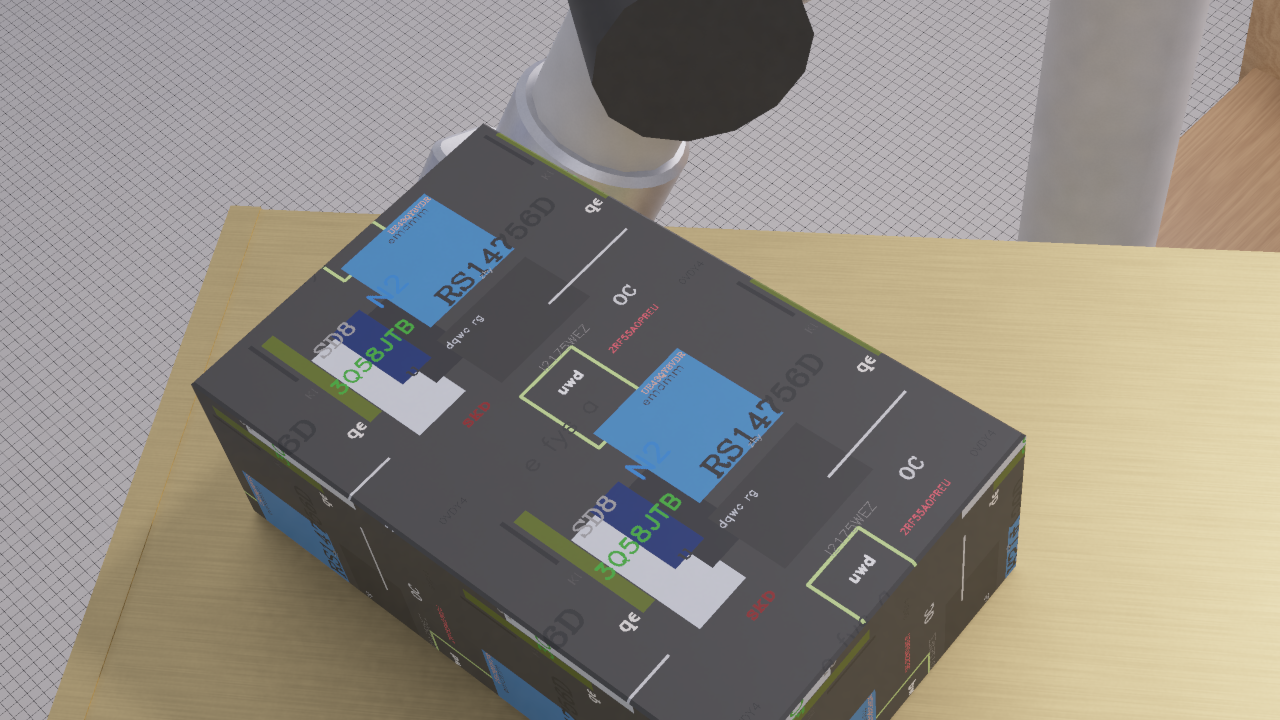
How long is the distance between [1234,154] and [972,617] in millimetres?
1047

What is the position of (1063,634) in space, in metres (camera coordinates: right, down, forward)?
(0.096, 0.062, 0.446)

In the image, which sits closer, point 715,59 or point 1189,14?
point 715,59

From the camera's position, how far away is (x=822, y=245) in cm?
52.2

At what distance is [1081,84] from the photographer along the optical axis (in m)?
0.79

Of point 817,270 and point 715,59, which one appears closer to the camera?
point 817,270

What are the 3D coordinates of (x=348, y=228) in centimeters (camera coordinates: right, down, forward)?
(-8.1, -3.7, 54.5)

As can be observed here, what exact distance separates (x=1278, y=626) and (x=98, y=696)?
0.899ft

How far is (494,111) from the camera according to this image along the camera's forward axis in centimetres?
257.8

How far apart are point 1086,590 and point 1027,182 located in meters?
0.44

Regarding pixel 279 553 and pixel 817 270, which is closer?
pixel 279 553

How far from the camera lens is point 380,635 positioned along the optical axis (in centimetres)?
46.6

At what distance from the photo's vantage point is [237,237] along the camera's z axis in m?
0.55

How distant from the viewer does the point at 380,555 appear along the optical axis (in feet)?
1.43

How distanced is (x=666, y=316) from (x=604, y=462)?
0.04m

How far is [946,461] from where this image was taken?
1.348 feet

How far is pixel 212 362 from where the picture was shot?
1.710 ft

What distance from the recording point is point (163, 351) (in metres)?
2.40

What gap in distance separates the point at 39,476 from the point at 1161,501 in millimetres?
2020

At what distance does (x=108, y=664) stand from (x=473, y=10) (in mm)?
2299

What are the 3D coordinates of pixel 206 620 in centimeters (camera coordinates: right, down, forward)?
(-10.5, 6.3, 47.3)

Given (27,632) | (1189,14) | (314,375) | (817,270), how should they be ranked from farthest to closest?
(27,632)
(1189,14)
(817,270)
(314,375)

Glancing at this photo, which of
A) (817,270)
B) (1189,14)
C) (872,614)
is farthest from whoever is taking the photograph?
(1189,14)
